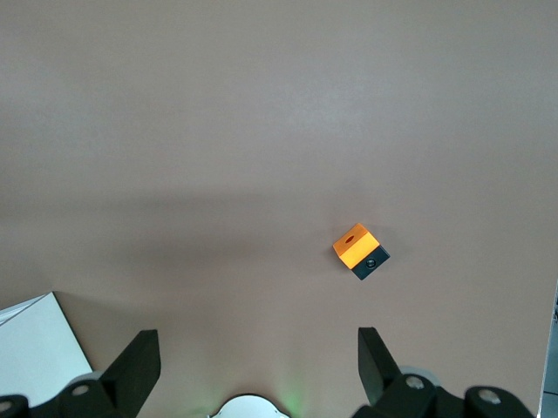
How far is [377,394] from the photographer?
12.1 cm

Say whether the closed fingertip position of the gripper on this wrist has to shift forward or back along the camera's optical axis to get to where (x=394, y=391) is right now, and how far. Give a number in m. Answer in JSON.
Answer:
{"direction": "back", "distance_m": 0.063}

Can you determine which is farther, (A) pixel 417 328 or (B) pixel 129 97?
(A) pixel 417 328

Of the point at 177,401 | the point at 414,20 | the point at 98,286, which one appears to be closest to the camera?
the point at 414,20

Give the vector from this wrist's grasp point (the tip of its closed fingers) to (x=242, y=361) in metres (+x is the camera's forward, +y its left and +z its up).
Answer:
(0.576, 0.073, -0.274)

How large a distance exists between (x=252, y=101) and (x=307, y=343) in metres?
0.517

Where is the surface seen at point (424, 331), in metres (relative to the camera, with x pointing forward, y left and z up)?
(0.732, -0.312, -0.264)

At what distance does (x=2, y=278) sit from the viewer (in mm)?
689

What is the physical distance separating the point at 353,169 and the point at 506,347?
1.755 ft

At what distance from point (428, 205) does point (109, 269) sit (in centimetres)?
66.2

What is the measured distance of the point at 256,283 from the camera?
703 mm

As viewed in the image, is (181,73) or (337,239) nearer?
(181,73)

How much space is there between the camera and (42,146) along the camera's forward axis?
2.094ft

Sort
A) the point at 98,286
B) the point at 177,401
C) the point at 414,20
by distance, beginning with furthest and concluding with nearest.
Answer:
1. the point at 177,401
2. the point at 98,286
3. the point at 414,20

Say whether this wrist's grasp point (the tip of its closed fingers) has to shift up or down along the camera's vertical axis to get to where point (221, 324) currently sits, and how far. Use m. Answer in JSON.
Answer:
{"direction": "down", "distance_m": 0.184}

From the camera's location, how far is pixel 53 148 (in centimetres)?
64.0

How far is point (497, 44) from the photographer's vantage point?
0.615 meters

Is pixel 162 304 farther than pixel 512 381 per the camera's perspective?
No

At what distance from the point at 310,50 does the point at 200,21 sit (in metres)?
0.205

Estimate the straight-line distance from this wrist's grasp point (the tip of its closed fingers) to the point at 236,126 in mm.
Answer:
527

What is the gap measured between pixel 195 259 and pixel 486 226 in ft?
1.961

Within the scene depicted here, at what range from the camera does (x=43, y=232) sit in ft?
2.205

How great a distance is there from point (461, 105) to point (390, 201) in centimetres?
22.4

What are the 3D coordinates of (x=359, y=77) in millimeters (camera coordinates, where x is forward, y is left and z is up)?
(623, -146, 248)

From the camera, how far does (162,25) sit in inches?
23.60

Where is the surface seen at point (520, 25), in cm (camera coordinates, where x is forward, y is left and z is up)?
(60.9, -43.6, 33.7)

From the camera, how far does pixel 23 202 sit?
2.163 ft
